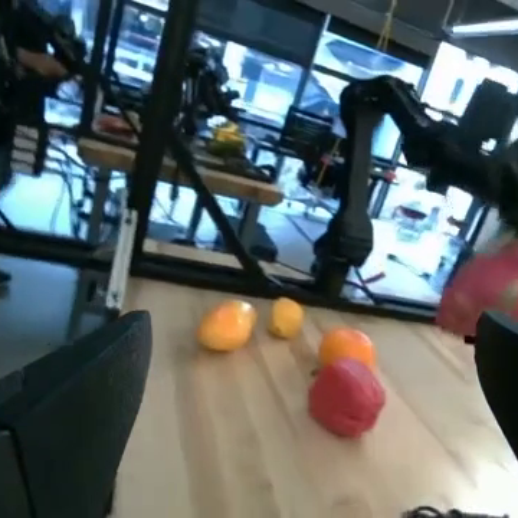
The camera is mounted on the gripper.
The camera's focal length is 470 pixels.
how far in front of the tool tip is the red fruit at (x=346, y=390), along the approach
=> 0.335m
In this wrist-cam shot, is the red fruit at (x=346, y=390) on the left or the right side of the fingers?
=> right
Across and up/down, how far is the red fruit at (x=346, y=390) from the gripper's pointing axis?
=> right by 0.061m, down by 0.260m
